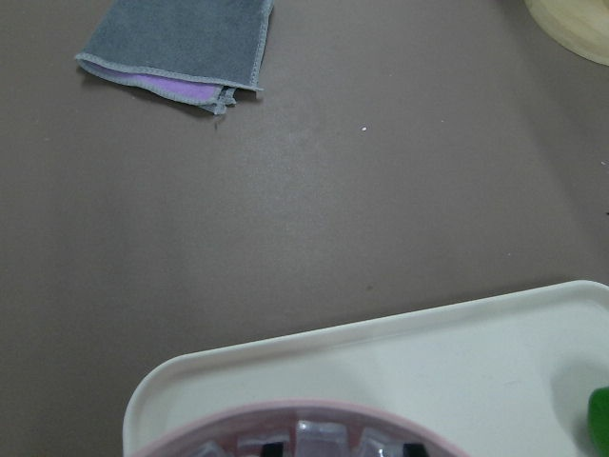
Query: Taking the surface at <118, 375> as the reference, how far behind it is the surface at <161, 175> in depth (centimetres)?
Result: Around 5.4 cm.
Query: Which is nearest the camera out of the surface at <301, 296> and the surface at <81, 38>?
Result: The surface at <301, 296>.
Query: Say the depth of the surface at <187, 228>. Use centimetres.
Result: Around 28.6 cm.
Query: What depth would a depth sensor at the camera report for the surface at <482, 387> (centimetres)?
Result: Around 25.5 cm.
Query: Is the surface at <47, 390> less than 13 cm from the camera? Reply YES or NO.
Result: NO.
Query: What's the as-the-crow-flies distance from the surface at <187, 228> to the surface at <118, 375> (centimetres)?
Result: Around 9.6 cm.
